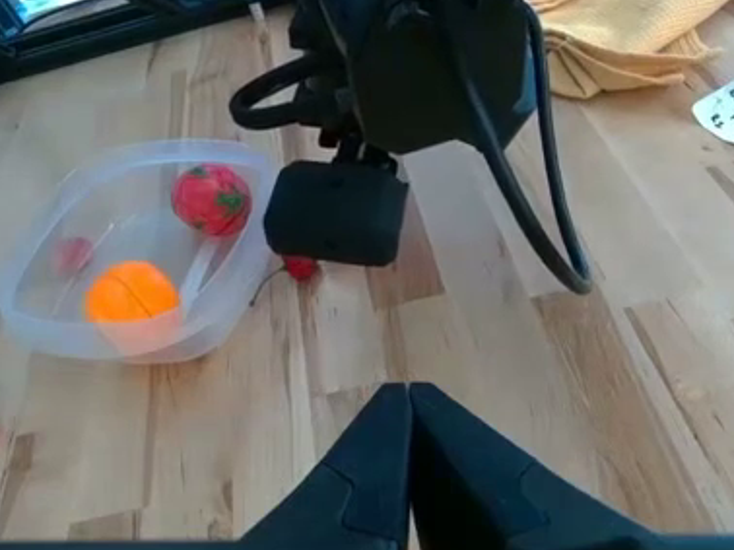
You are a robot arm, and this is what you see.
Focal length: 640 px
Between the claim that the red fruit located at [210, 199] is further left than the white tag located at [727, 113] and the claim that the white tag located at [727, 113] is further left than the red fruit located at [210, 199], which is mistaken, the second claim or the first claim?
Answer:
The second claim.
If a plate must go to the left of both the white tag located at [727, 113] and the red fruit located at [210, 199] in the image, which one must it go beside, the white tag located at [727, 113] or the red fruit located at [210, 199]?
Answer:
The red fruit.
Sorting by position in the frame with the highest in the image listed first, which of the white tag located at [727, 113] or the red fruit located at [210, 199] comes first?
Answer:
The white tag.
